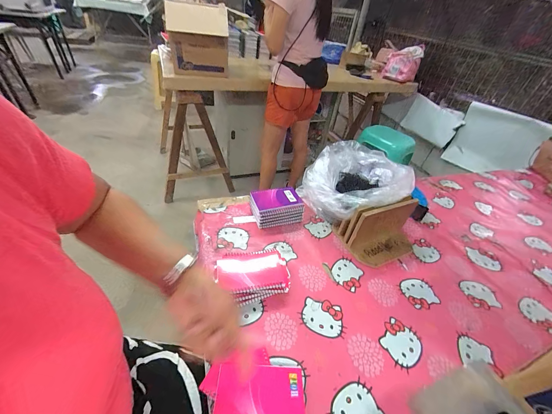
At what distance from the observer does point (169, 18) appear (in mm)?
1088

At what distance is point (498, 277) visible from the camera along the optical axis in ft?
1.956

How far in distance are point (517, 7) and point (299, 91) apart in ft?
5.477

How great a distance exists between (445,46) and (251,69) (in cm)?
124.8

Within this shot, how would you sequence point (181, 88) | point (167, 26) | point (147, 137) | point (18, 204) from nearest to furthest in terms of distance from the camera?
point (18, 204) < point (167, 26) < point (181, 88) < point (147, 137)

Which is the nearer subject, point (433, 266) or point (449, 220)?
point (433, 266)

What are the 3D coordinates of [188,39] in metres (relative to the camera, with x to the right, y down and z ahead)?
(-0.401, -0.769, 1.082)

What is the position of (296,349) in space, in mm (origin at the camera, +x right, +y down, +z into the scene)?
(38, 257, 426)

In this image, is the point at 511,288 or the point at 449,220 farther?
the point at 449,220

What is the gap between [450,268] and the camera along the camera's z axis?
0.607 meters

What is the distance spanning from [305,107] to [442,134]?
102.4 cm

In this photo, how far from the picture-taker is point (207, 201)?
2.298 feet

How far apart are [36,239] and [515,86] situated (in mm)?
2063

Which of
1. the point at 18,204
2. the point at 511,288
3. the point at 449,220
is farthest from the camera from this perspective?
the point at 449,220

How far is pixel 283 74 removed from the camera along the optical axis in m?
1.218

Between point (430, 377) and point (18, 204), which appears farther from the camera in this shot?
point (430, 377)

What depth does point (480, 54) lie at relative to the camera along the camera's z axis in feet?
4.967

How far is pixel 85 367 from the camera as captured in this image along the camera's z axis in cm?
20.8

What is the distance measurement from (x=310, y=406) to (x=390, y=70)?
6.821 ft

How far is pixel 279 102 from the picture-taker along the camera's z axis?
124.7 centimetres

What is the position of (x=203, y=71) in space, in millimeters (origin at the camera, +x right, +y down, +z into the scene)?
(-376, -697, 1214)

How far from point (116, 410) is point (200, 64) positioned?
1336mm

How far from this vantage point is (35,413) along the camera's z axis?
16.5cm
